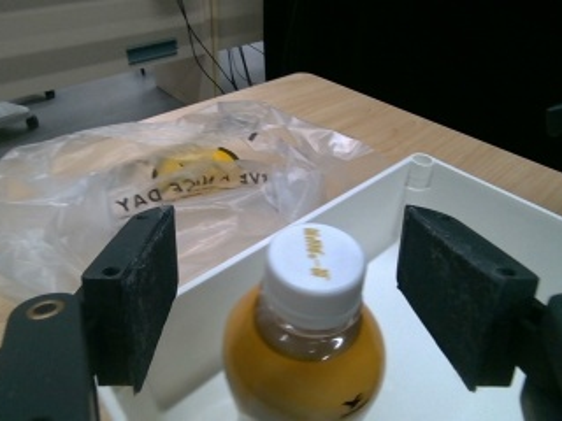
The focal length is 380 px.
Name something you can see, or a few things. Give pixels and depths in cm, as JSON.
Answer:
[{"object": "white-capped bottle", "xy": [302, 351], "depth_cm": 11.6}]

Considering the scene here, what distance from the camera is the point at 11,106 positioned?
1.574 m

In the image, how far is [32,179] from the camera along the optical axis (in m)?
0.277

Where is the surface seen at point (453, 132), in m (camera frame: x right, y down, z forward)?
(0.237, -0.108, 0.547)

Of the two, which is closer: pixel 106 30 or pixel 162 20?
pixel 106 30

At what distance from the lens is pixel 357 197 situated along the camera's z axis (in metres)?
0.289

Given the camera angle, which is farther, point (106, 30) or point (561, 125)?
point (106, 30)

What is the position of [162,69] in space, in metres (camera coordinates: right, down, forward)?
(-0.624, -0.743, 1.950)

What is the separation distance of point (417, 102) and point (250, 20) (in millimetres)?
822

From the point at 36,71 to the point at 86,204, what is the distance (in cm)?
124.6

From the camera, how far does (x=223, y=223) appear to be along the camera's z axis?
0.755 ft

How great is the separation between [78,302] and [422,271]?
77 millimetres

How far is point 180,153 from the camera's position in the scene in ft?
1.226

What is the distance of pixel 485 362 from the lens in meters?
0.076

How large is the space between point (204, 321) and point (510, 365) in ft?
0.590

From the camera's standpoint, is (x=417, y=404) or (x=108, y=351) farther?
(x=417, y=404)

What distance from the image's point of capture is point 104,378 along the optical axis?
70mm

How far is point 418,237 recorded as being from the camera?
97 millimetres
